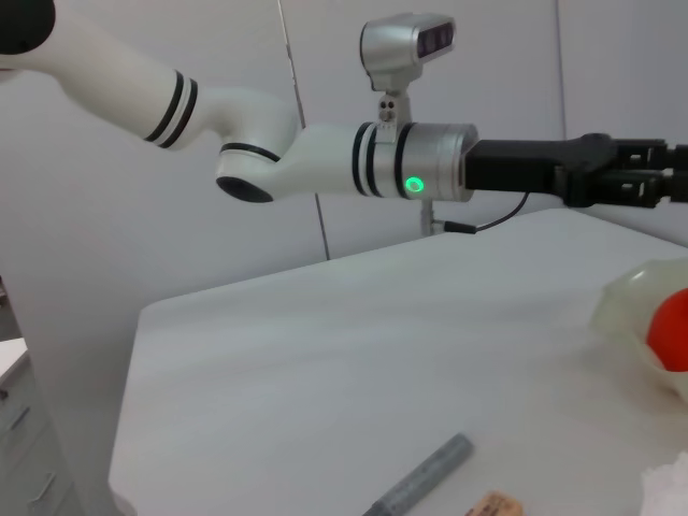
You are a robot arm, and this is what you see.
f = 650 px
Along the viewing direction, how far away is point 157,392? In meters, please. I'd estimate 0.590 m.
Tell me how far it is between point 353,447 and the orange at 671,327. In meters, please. Roughly 0.234 m.
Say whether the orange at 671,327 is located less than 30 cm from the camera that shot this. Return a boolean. false
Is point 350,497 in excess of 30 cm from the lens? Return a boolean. true
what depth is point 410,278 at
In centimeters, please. Its depth is about 76.6 cm.
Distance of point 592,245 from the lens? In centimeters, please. Looks like 77.3 cm.
